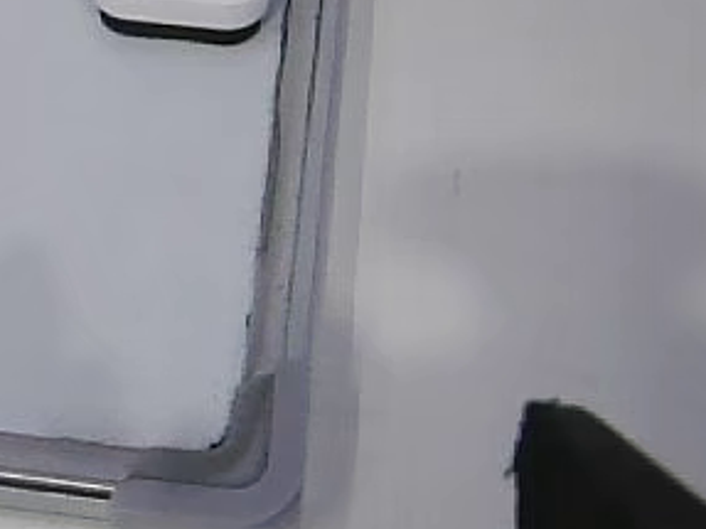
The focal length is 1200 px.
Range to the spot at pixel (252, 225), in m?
0.356
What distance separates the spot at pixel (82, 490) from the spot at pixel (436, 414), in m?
0.097
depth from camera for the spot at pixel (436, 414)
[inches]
13.1
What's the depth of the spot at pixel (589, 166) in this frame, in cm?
38.7
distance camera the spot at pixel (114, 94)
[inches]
14.8
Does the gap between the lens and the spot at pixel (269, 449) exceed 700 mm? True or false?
false
